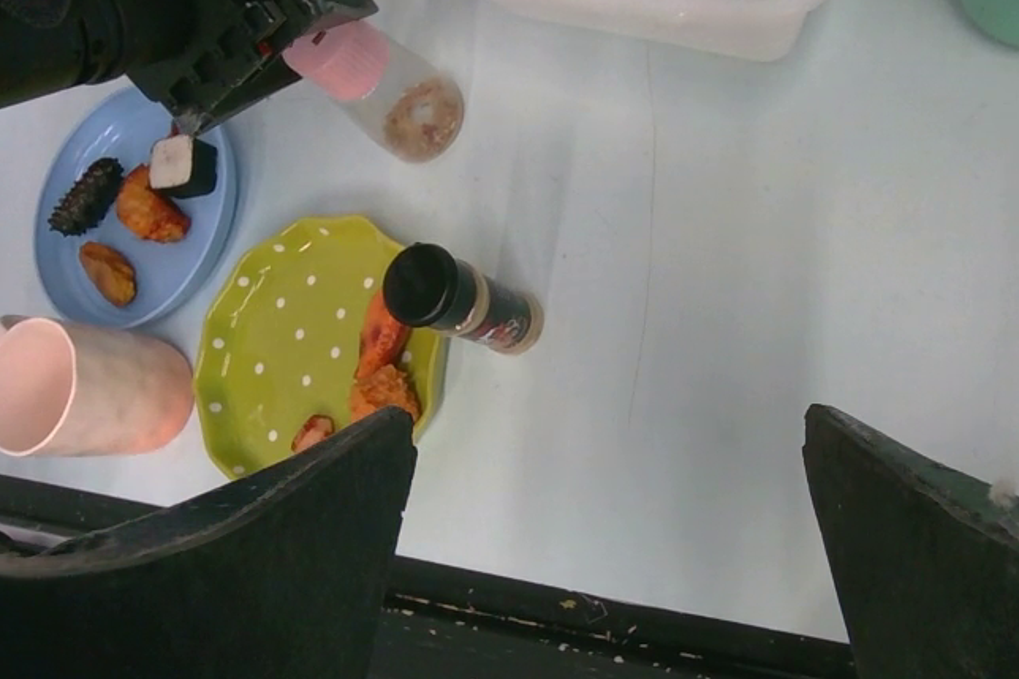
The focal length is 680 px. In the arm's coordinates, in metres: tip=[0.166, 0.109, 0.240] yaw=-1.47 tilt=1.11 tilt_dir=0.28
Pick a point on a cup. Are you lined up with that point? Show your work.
Cup: at (84, 386)
Spot straight below the gripper: (758, 453)
Gap right in the picture ≈ -0.395 m
Gap up in the picture ≈ 0.040 m
Picture right, in the arm's axes = (cos(yaw), sin(yaw)) = (cos(-1.47), sin(-1.47)) = (0.101, -0.995)
Picture up, in the arm's axes = (-sin(yaw), cos(yaw)) = (0.995, 0.101)
Move = gap right × picture right + gap up × picture up = -0.395 × (0.101, -0.995) + 0.040 × (0.995, 0.101) = (0.000, 0.397) m
Target = tip + move = (0.166, 0.109) + (0.000, 0.397) = (0.166, 0.506) m
Distance to move = √(0.000² + 0.397²) = 0.397 m
Lined up (within 0.02 m)? 0.397 ≥ 0.02, so no
